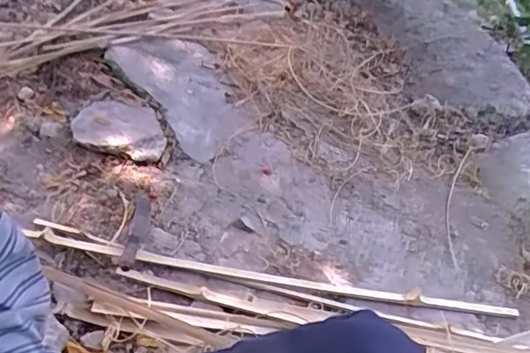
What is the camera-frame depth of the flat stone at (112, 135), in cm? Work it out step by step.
Edge pixels: (71, 120), (166, 140)
Real span across the line of sight ≈ 23.3 cm
Span in pixels = √((166 − 71)² + (140 − 120)²) = 97 px
Focal length ≈ 560 px
Depth = focal length × real span ÷ span in pixels = 560 × 23.3 ÷ 97 = 134.5 cm
